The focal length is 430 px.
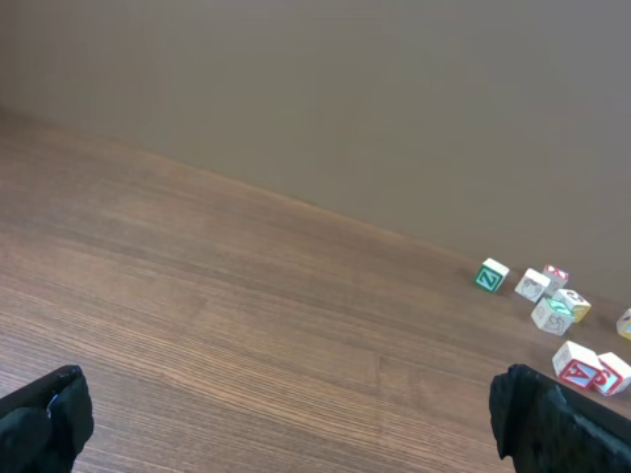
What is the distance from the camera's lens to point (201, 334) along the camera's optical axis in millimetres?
344

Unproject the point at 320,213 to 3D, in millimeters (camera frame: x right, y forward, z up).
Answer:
(6, 614, 33)

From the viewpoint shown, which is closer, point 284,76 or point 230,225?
point 230,225

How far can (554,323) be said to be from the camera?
51.5 centimetres

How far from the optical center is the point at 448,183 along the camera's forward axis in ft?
1.98

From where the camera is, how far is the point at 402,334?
0.43 metres

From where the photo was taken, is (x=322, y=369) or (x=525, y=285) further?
(x=525, y=285)

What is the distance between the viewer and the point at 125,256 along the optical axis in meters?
0.40

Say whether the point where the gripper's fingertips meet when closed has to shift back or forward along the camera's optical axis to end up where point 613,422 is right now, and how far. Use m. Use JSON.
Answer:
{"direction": "back", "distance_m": 0.027}

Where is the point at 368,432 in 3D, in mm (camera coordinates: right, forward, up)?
(38, 311, -143)

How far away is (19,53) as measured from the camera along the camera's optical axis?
22.98 inches

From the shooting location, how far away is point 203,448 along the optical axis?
0.26 m

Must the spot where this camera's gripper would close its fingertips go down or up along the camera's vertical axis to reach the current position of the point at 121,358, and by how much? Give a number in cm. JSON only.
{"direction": "down", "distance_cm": 5.4}

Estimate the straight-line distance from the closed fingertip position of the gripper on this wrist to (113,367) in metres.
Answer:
0.25

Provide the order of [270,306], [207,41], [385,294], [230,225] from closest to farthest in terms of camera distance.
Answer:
[270,306] < [385,294] < [230,225] < [207,41]

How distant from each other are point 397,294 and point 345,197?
7.63 inches

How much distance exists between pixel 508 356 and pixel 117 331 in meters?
0.38

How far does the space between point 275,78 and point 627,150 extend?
46.6 centimetres

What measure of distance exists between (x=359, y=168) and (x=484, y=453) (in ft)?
1.28

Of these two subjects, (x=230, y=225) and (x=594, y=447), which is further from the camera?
(x=230, y=225)

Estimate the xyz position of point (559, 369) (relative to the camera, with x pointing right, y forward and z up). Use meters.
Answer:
(0.250, 0.444, -0.137)

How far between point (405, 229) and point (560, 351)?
0.26 metres

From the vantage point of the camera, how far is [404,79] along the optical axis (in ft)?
1.80

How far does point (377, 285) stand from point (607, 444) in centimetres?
42.9

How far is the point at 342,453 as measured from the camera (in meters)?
0.29

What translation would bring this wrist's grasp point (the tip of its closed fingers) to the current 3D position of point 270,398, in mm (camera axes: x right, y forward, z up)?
(-29, 214, -85)

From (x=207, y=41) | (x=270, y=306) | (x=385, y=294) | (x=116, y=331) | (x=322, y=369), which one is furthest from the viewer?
(x=207, y=41)
